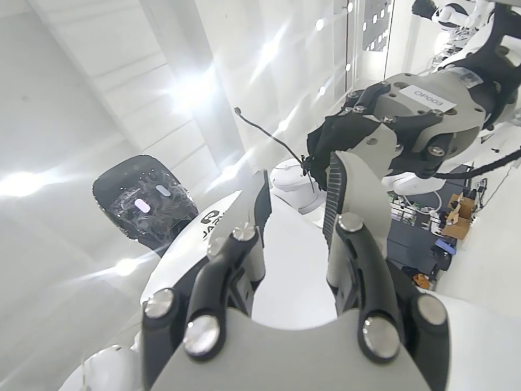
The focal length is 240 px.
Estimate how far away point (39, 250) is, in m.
3.150
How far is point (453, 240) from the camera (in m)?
4.045
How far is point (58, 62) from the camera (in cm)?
299.1
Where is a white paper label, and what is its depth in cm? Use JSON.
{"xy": [412, 92], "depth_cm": 16.9}
